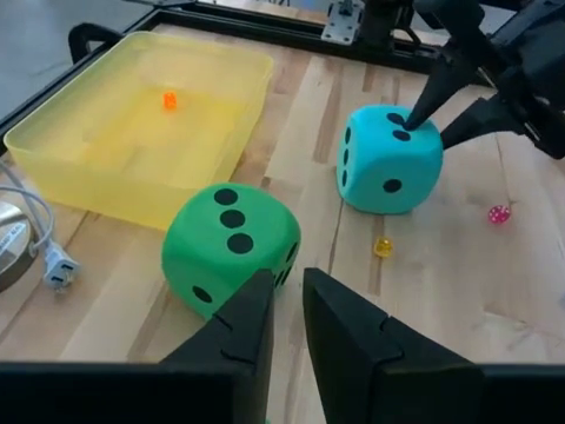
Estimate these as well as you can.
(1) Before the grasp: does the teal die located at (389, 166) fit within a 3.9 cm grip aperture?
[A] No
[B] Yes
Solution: A
